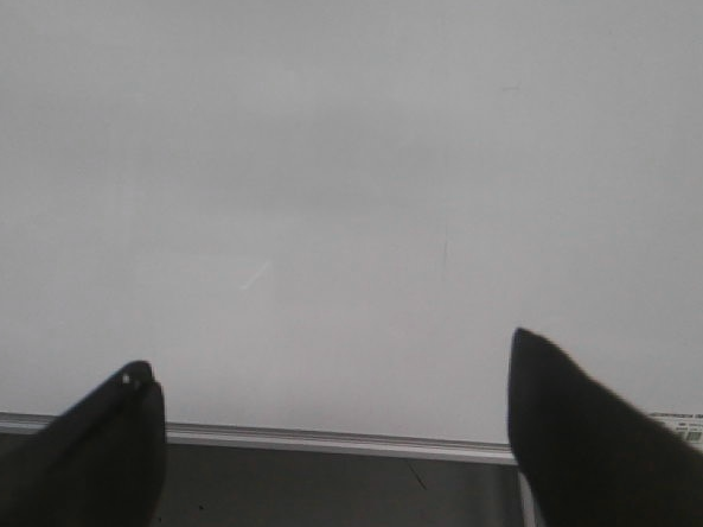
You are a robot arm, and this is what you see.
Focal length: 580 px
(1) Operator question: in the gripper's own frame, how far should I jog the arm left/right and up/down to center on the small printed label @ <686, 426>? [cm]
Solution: right: 24.4 centimetres; down: 19.1 centimetres
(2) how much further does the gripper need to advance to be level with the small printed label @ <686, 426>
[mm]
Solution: 230 millimetres
